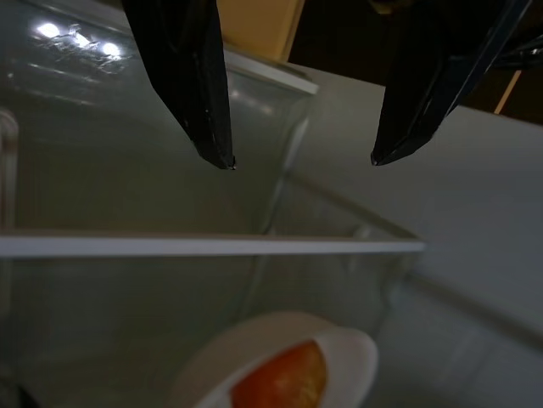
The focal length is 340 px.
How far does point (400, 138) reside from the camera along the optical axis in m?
0.09

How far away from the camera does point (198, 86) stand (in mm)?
72

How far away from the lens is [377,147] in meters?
0.11

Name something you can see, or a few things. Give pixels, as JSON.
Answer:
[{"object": "fruit", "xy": [279, 377]}]

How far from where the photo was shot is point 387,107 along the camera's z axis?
96mm

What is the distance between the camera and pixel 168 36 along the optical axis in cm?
6.6

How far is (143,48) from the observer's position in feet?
0.23

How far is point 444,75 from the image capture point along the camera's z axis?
6.9cm

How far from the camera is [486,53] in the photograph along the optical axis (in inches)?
2.60
